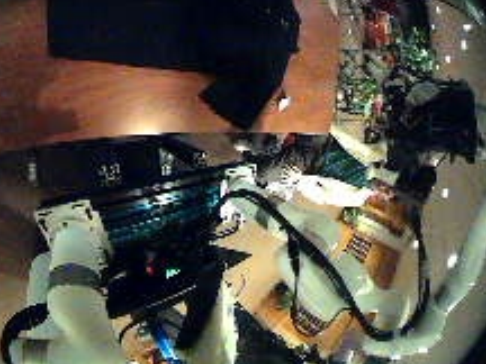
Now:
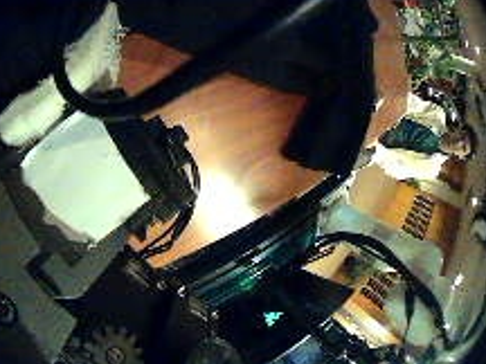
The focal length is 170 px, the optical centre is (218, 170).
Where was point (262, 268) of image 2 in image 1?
[167, 214]
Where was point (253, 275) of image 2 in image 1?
[157, 217]
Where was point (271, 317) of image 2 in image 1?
[172, 273]
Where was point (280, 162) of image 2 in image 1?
[178, 101]
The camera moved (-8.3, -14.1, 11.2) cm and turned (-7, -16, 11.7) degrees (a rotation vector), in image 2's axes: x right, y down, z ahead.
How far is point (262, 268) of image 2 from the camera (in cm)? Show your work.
Same point in image 1: (167, 214)
Lens distortion: too large to triangulate
Depth by eye ≈ 32.8 cm
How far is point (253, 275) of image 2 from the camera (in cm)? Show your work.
Same point in image 1: (157, 217)
Lens distortion: too large to triangulate
Depth by eye ≈ 32.2 cm
